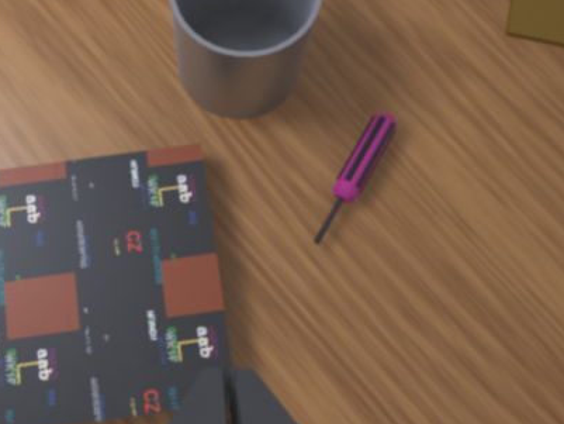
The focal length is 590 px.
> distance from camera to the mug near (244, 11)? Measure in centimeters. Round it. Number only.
43
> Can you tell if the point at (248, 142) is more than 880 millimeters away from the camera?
No.
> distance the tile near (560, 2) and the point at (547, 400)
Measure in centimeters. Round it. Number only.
28
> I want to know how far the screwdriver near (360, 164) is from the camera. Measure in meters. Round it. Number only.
0.40
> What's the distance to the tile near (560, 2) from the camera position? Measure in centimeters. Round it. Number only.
46
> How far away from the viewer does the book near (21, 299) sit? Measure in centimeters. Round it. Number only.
34
